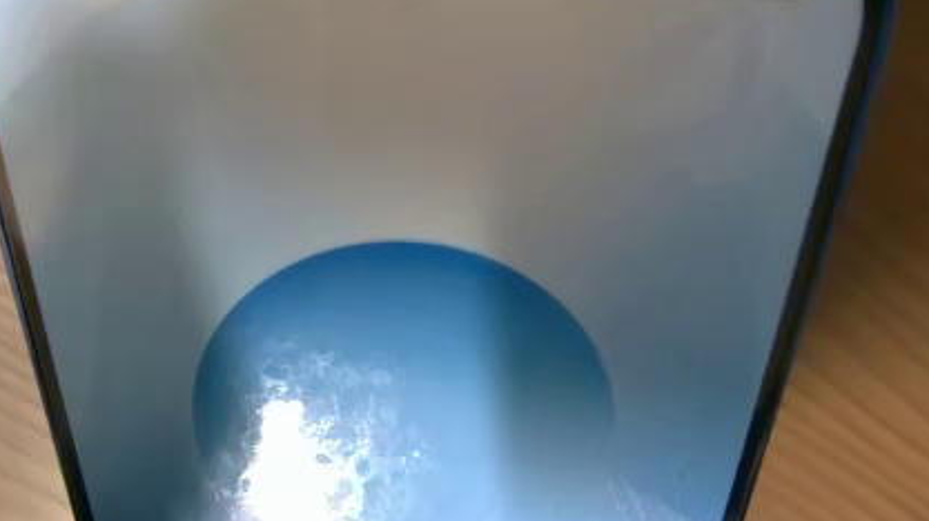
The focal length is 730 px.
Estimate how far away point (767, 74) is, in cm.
5.8
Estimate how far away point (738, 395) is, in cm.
7.1
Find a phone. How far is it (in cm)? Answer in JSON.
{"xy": [417, 165], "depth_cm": 6.3}
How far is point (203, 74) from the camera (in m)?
0.060
